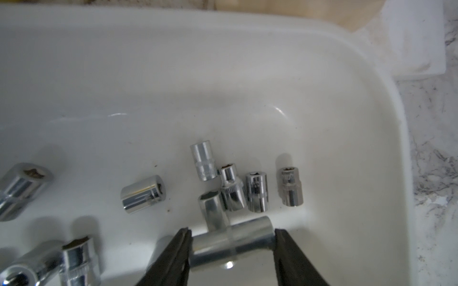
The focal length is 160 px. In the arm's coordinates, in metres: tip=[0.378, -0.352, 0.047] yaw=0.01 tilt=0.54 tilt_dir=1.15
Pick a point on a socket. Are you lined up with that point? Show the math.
Socket: at (232, 241)
Going straight down, the gripper lands at: (231, 236)
Error right in the picture ≈ -0.003 m
Error up in the picture ≈ 0.005 m (measured parallel to the ground, though from here the point appears below the landing spot)
Picture right, in the arm's axes = (cos(yaw), sin(yaw)) = (cos(0.01), sin(0.01)) = (1.000, 0.010)
Picture up, in the arm's axes = (-sin(yaw), cos(yaw)) = (-0.010, 1.000)
Move = error right * picture right + error up * picture up = -0.003 * (1.000, 0.010) + 0.005 * (-0.010, 1.000) = (-0.003, 0.005) m
New position = tip + move = (0.378, -0.352) + (-0.003, 0.005) = (0.375, -0.347) m
Distance to move = sqrt((-0.003)^2 + 0.005^2) = 0.006 m
Lined up (within 0.02 m)? 0.006 < 0.02, so yes
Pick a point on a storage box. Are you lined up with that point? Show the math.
Storage box: at (394, 129)
Going straight down, the gripper lands at: (231, 236)
Error right in the picture ≈ 0.067 m
Error up in the picture ≈ 0.056 m
Picture right, in the arm's axes = (cos(yaw), sin(yaw)) = (cos(0.01), sin(0.01)) = (1.000, 0.010)
Picture up, in the arm's axes = (-sin(yaw), cos(yaw)) = (-0.010, 1.000)
Move = error right * picture right + error up * picture up = 0.067 * (1.000, 0.010) + 0.056 * (-0.010, 1.000) = (0.066, 0.057) m
New position = tip + move = (0.378, -0.352) + (0.066, 0.057) = (0.444, -0.295) m
Distance to move = sqrt(0.066^2 + 0.057^2) = 0.087 m
Lined up (within 0.02 m)? 0.087 >= 0.02, so no
